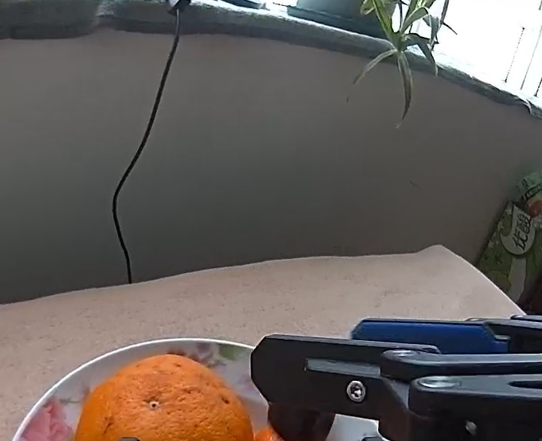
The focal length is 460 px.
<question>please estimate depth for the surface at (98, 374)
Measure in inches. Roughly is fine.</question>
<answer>8 inches</answer>
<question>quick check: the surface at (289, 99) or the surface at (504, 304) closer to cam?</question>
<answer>the surface at (504, 304)</answer>
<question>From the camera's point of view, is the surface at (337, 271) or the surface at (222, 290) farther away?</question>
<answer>the surface at (337, 271)</answer>
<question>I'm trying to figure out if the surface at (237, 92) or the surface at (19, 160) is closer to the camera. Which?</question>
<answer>the surface at (19, 160)</answer>
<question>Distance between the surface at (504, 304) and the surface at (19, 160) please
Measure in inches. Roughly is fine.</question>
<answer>18 inches</answer>
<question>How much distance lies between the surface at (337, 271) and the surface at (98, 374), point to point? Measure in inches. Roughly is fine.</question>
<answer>9 inches</answer>
